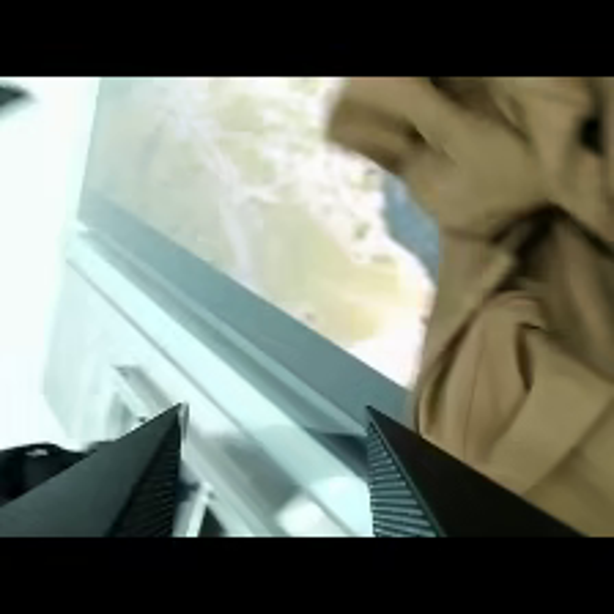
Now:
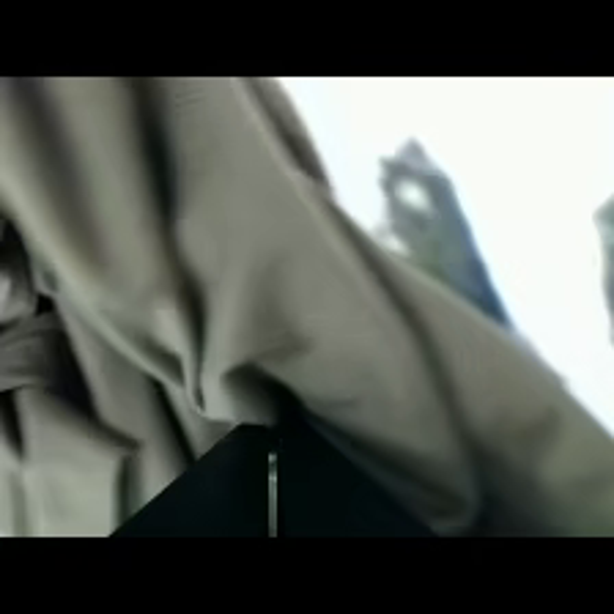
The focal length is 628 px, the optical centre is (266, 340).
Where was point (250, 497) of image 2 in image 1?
on the gripper
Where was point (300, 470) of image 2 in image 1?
on the gripper
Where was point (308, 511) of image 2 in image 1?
on the gripper
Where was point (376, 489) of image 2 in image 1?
on the gripper
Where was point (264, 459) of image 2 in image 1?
on the gripper
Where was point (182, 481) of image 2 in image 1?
on the gripper
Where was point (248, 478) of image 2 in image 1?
on the gripper
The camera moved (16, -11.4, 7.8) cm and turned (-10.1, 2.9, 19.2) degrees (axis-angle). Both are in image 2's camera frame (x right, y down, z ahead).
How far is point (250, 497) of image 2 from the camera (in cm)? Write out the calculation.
Match in image 1: it moves with the camera, so can't triangulate
Depth ≈ 11.9 cm
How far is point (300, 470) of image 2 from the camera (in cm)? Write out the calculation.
Match in image 1: it moves with the camera, so can't triangulate
Depth ≈ 12.6 cm
